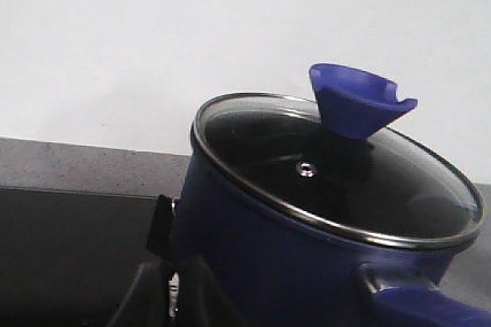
Input: How far forward along the approach axis does the pot at pixel <290, 257> sit relative to the gripper's fingertips?
Output: Around 13.8 cm
Input: On which side, left or right, of the fingers is the blue funnel-shaped knob at pixel <358, 101>?
Output: Right
Input: My fingers vs the pot at pixel <290, 257>: how far apart, left to right?
Output: 5.7 cm right
Input: Determine the axial distance between the fingertips and the blue funnel-shaped knob at pixel <358, 101>.
Output: Around 17.7 cm
